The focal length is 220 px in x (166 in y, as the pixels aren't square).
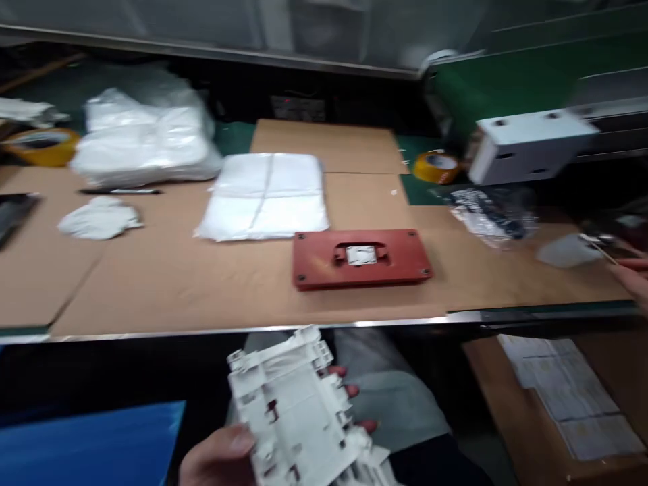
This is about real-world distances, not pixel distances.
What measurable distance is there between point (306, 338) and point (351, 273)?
4.96 inches

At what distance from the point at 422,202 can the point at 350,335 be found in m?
0.438

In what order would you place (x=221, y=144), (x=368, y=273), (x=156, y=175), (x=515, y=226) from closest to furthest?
(x=368, y=273) < (x=515, y=226) < (x=156, y=175) < (x=221, y=144)

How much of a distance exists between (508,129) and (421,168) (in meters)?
0.297

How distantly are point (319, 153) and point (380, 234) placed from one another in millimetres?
378

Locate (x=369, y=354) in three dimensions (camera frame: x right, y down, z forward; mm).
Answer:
(93, 298, 426)

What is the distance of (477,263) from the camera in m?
0.374

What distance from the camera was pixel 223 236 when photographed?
40.6 cm

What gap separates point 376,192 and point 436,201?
14.3 centimetres

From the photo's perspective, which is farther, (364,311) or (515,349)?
(515,349)

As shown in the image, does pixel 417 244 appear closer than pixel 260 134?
Yes

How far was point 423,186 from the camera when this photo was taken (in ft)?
1.661

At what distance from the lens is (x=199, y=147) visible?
0.506 m

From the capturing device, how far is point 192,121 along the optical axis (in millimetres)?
546

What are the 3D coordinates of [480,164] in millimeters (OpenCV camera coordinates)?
(212, -141, 264)

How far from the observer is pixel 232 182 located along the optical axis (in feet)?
1.567

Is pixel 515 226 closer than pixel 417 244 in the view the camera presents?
No

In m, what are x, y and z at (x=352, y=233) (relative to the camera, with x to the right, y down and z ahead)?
(0.049, -0.021, 0.358)

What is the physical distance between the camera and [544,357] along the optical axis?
1.886 ft

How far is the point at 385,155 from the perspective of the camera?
1.914 feet

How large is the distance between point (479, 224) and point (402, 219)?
16.3 cm

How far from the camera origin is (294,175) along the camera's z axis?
1.656 ft

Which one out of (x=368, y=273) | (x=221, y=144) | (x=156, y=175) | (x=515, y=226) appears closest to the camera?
(x=368, y=273)
